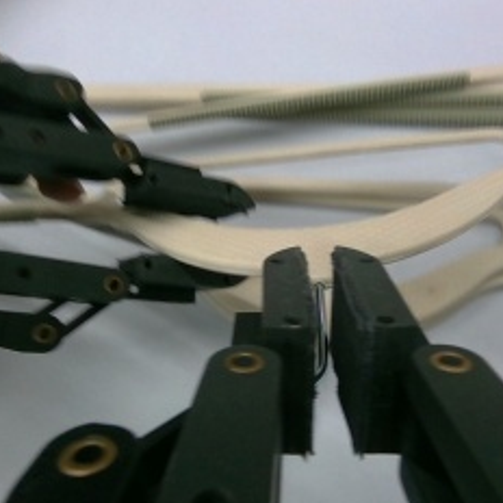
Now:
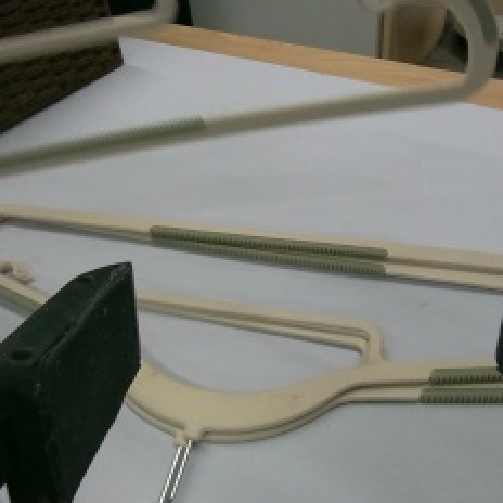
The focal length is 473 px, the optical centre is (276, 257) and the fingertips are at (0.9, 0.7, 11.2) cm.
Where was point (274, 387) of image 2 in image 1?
[403, 279]
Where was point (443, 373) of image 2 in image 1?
out of view
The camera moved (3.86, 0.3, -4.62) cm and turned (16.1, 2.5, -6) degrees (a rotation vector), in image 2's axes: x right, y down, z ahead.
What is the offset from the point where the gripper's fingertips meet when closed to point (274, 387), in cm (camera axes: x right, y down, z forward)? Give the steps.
In image 1: (403, 279)
Lens distortion: small
With the camera's turn undone = (403, 279) rotated by (-16.1, -2.5, 6) degrees = (377, 430)
Disparity in x = 377 - 274 = 103 px
Pixels from centre = 377 - 276 = 101 px
Depth = (focal length × move right - pixels from centre × move ahead) / disparity = (473 × 3.86 - 101 × (-4.62)) / 103 = (1825.78 - (-466.62)) / 103 = 2292.4 / 103 = 22.3 cm
Right of the camera = (x - centre x) × depth / focal length = (274 - 276) × 22.3 / 473 = -0.1 cm
Down from the camera = (y - centre y) × depth / focal length = (387 - 257) × 22.3 / 473 = 6.1 cm
From the fingertips = (right, down, depth) - fingertips = (-0.1, 6.1, 22.3) - (0.9, 0.7, 11.2) = (-1.0, 5.4, 11.1) cm
Would closing now pinch that exact spot? no
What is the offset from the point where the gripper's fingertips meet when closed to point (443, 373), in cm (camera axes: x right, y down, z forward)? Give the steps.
In image 1: out of view, so can't triangulate
Estimated depth ≈ 21.4 cm
Right of the camera = (x - centre x) × depth / focal length = (443 - 276) × 21.4 / 473 = 7.6 cm
Down from the camera = (y - centre y) × depth / focal length = (373 - 257) × 21.4 / 473 = 5.2 cm
From the fingertips = (right, down, depth) - fingertips = (7.6, 5.2, 21.4) - (0.9, 0.7, 11.2) = (6.7, 4.5, 10.2) cm
Would closing now pinch that exact spot? no
